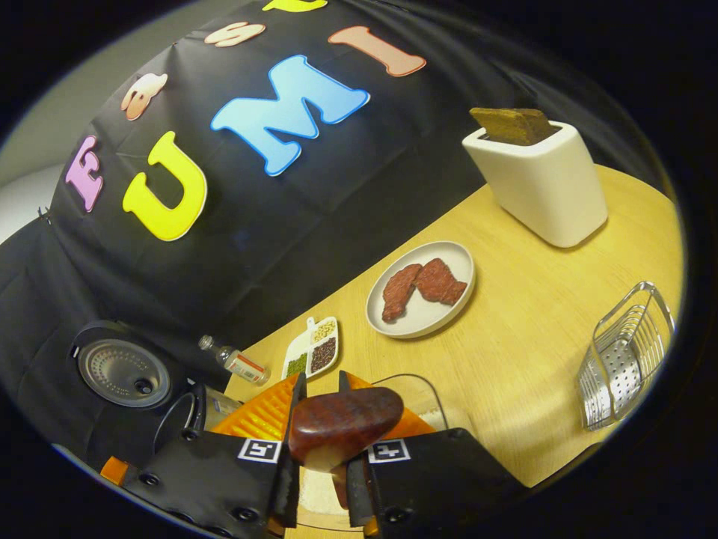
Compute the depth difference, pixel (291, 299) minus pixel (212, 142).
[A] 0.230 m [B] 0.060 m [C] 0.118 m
[A]
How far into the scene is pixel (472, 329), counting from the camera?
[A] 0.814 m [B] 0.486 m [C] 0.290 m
[C]
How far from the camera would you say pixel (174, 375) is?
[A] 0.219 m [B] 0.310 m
[B]
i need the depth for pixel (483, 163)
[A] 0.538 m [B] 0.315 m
[B]
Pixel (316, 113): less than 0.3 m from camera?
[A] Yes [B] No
[B]
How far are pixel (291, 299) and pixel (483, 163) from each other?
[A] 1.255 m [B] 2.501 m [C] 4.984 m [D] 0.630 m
[D]
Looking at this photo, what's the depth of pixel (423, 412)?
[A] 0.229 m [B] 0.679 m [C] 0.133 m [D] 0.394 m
[A]
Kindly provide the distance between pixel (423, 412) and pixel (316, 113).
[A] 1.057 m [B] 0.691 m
[B]
